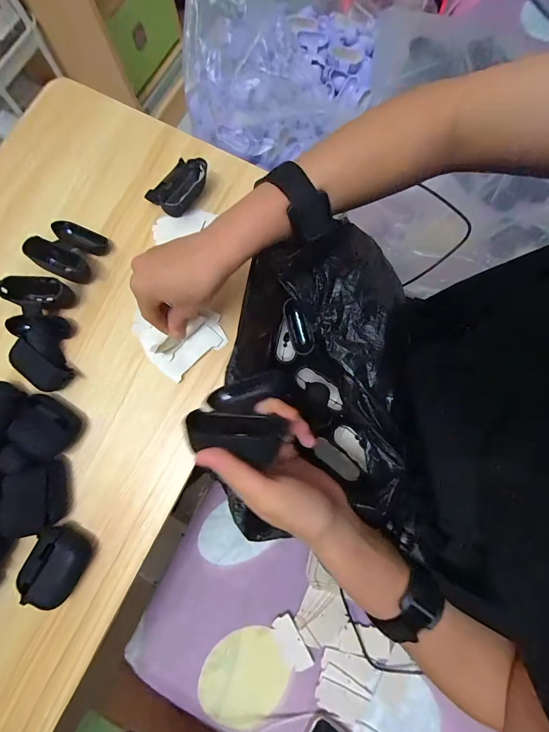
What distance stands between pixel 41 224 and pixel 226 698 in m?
0.628

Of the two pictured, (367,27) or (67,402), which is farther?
(367,27)

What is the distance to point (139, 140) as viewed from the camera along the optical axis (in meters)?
0.403

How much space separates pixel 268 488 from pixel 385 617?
0.131 meters

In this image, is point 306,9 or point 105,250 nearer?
point 105,250

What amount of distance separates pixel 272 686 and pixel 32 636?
29.8cm

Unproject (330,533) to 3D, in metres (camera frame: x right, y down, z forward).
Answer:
(0.036, 0.108, 0.213)

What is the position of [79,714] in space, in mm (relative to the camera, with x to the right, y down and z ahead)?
(-223, 399, 378)

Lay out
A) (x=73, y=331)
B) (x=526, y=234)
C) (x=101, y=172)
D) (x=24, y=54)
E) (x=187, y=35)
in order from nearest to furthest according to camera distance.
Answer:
(x=73, y=331), (x=101, y=172), (x=526, y=234), (x=187, y=35), (x=24, y=54)

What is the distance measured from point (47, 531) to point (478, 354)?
1.404 ft

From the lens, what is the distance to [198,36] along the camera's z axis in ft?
1.965

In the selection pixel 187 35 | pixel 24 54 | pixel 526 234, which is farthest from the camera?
pixel 24 54

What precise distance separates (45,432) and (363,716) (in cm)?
52.7

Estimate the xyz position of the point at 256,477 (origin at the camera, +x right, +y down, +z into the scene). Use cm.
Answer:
(-1.1, 7.0, 20.9)

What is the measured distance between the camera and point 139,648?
0.437 meters

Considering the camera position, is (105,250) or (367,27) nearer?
(105,250)

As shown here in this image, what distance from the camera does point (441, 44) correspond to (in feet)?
1.820

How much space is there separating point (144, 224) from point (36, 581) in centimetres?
37.7

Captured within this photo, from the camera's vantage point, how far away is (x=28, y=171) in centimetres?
40.7

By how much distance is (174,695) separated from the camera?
43.0cm

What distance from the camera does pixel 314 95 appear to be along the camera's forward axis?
629 millimetres

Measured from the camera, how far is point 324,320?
13.28 inches

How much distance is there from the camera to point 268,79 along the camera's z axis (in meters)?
0.566
